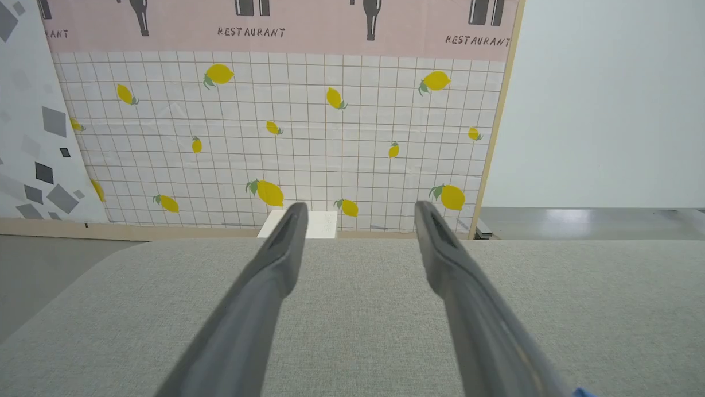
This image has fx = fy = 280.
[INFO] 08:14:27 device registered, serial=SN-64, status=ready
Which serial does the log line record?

SN-64

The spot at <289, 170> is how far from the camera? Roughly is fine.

87 centimeters.

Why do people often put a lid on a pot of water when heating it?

A lid traps heat and steam, so the water boils sooner.

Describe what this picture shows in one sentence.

Two dark gripper fingers reach over a grey fabric-like surface, with a lemon-patterned panel behind it and a pale wall to the right.

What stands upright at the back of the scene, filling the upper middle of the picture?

It is a panel printed with yellow lemons on a white grid, with a pink band along the top.

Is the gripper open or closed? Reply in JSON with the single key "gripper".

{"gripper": "open"}

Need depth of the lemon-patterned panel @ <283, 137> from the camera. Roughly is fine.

83 centimeters.

